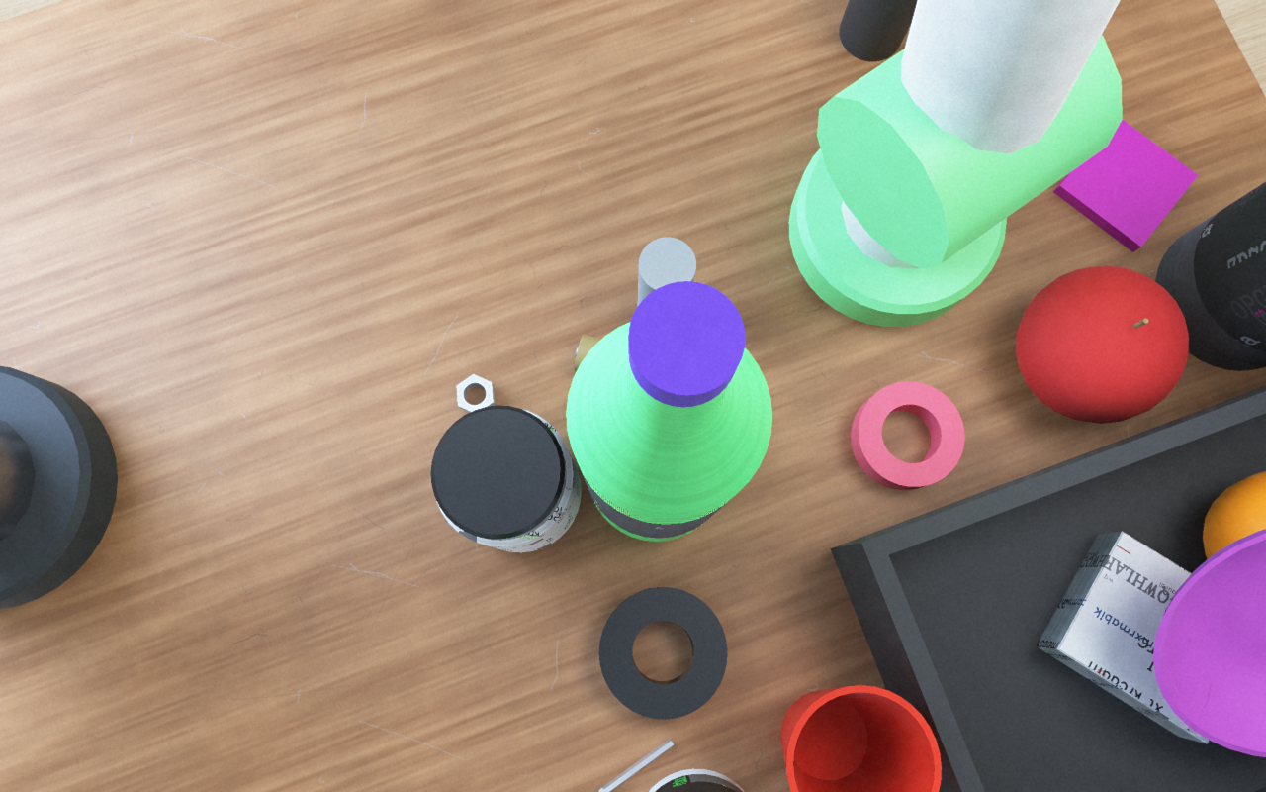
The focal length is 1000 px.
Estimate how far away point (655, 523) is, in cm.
39.6
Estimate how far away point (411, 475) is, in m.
0.550
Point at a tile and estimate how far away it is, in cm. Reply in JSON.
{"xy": [1127, 186], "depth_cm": 57.3}
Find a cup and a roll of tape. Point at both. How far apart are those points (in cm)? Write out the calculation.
Cup: pixel (859, 743), depth ≈ 52.0 cm
Roll of tape: pixel (936, 421), depth ≈ 54.0 cm
Gap across the image ≈ 17.4 cm
Depth gap = 54.0 - 52.0 = 2.0 cm
Distance = √(gap across the image² + depth gap²) = √(17.4² + 2.0²) = 17.5 cm
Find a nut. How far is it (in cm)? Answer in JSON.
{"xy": [471, 384], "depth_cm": 55.2}
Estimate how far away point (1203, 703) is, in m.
0.484
